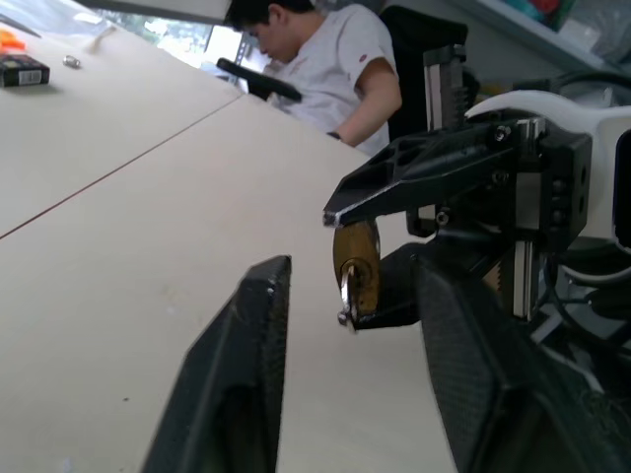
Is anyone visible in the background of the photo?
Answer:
Yes, someone in a white shirt is visible.
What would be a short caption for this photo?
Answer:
Robot gripper holding a small brass-coloured object
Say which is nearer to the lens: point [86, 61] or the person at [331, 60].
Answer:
Point [86, 61]
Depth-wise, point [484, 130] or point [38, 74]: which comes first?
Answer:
Point [484, 130]
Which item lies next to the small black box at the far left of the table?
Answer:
A small shiny metal object
